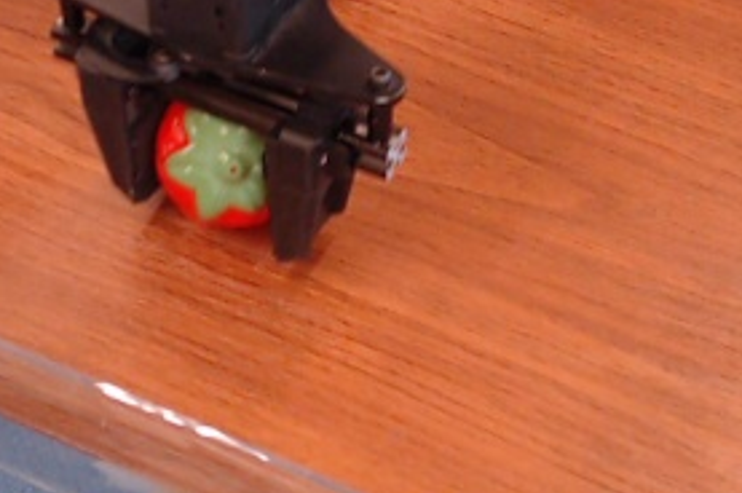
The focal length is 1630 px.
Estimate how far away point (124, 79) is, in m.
0.423
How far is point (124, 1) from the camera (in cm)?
41.3
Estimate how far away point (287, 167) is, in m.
0.407
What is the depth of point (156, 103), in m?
0.444
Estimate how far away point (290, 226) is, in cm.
42.3
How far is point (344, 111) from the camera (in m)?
0.402
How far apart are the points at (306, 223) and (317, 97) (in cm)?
3.6
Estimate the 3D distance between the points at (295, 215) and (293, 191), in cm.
0.9
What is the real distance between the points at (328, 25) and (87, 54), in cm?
6.4
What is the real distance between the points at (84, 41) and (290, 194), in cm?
6.8
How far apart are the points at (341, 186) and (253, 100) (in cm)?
4.1
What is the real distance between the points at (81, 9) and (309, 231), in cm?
8.4
